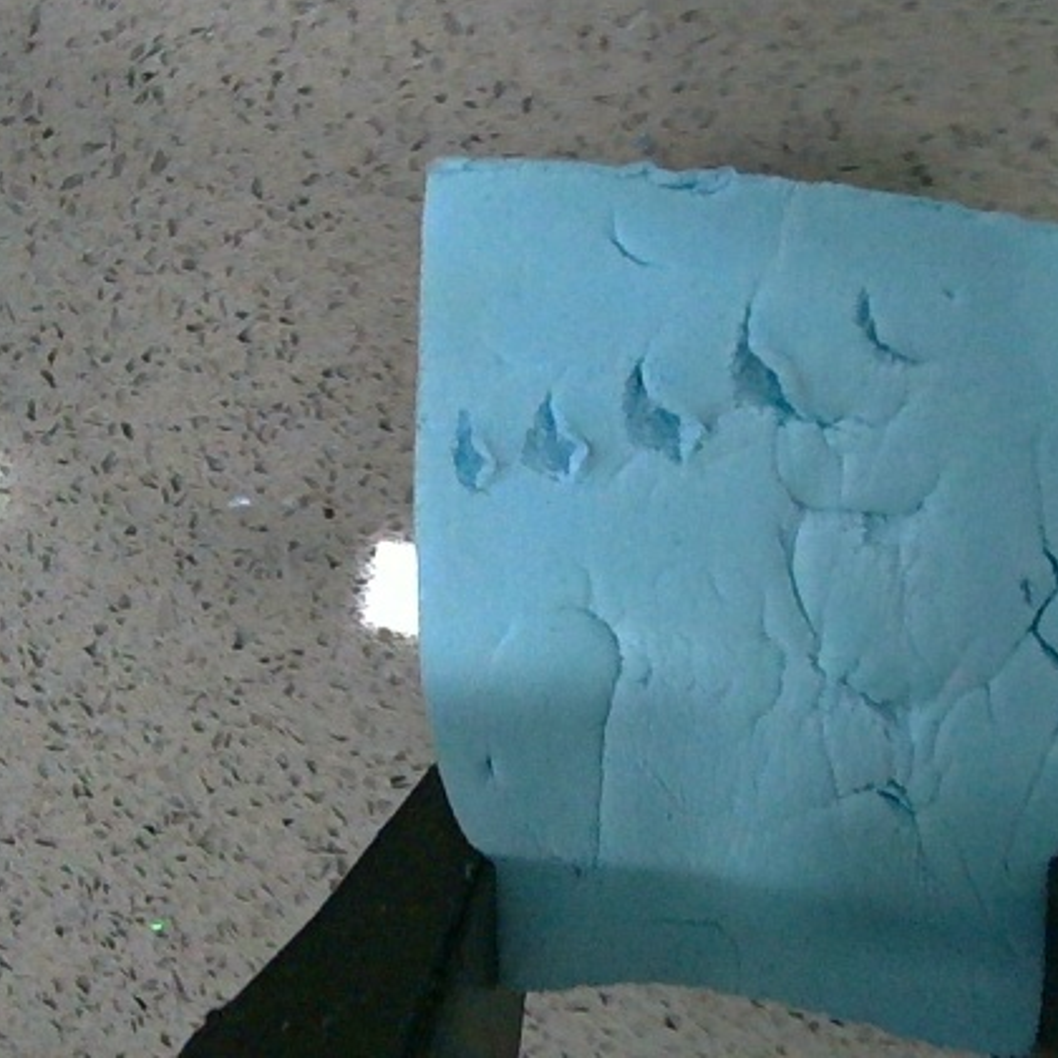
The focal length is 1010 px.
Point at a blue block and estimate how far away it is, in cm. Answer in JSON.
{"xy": [819, 484], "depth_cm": 6.8}
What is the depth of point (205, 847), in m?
0.169
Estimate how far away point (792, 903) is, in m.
0.074
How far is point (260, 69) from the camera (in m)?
0.158
